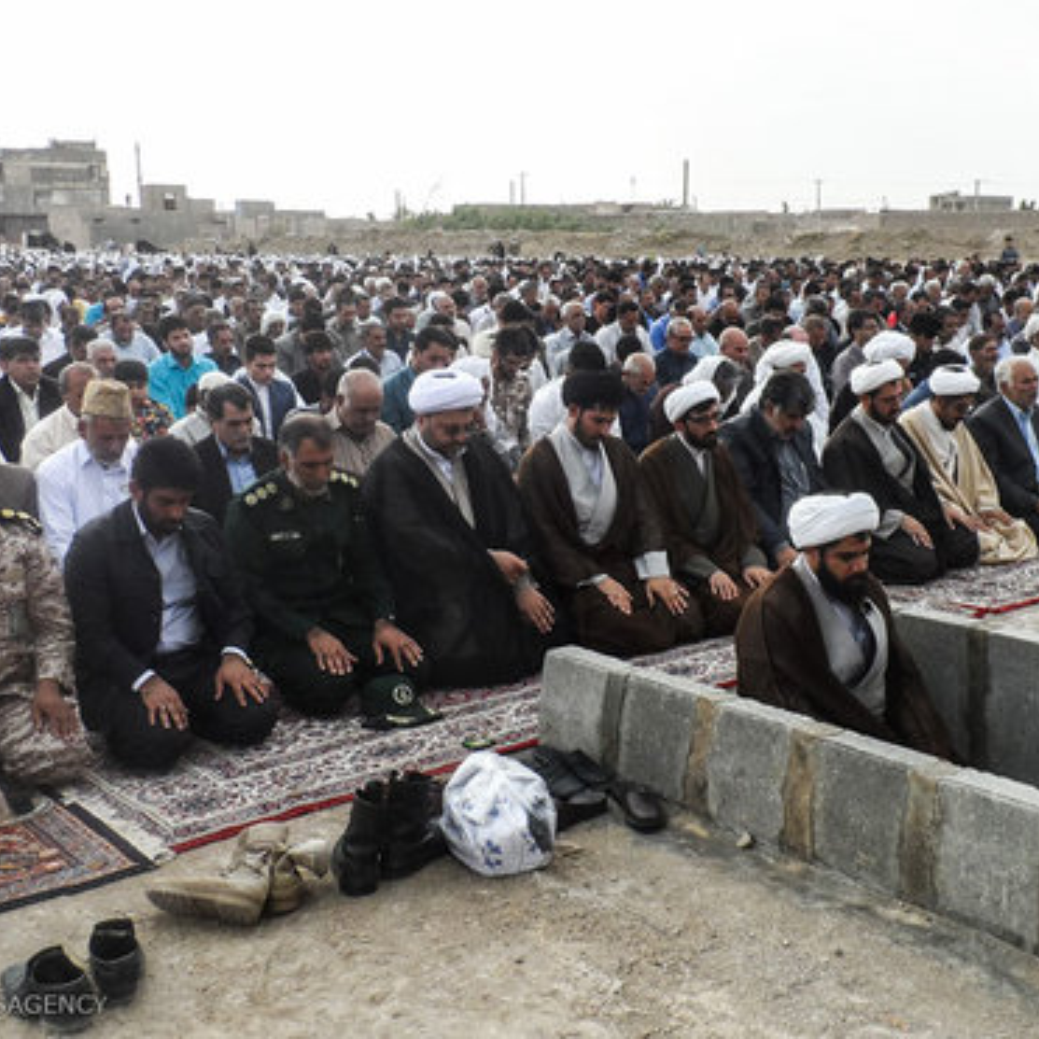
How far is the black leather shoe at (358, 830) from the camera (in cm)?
383.0
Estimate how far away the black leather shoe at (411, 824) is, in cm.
392.6
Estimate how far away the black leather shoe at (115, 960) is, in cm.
326.4
